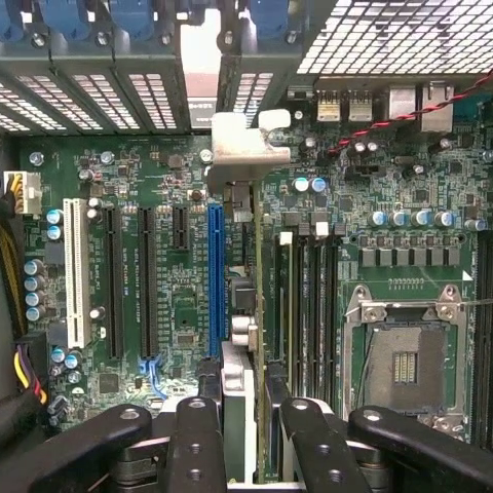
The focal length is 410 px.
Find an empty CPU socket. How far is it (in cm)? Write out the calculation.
Position in the image: (401, 359)
Opposite edges: (368, 367), (444, 369)
Span in the image = √((444 - 368)² + (369 - 367)²) = 76 px
Actual span ≈ 4.8 cm
Distance = focal length · actual span / span in the image = 410 · 4.8 / 76 = 25.9 cm
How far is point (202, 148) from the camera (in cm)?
23.9
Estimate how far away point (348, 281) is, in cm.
24.4
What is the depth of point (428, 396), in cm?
24.8
